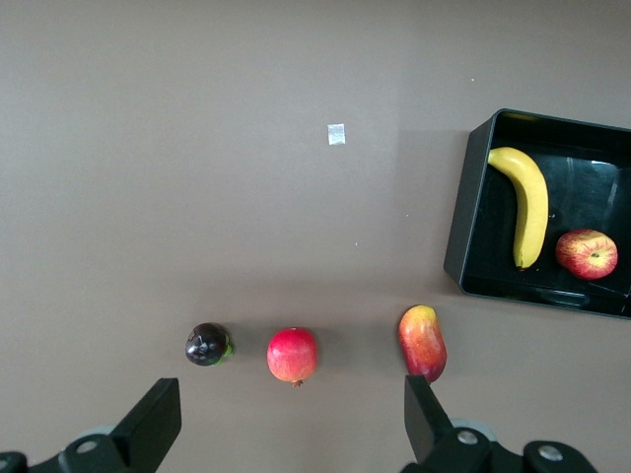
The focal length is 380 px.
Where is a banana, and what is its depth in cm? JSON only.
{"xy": [529, 202], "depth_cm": 54.8}
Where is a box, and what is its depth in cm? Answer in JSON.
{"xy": [458, 236], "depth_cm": 54.1}
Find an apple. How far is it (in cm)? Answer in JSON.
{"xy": [588, 253], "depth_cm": 52.8}
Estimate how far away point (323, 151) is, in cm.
57.4
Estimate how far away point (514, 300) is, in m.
0.514
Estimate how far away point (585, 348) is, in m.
0.613
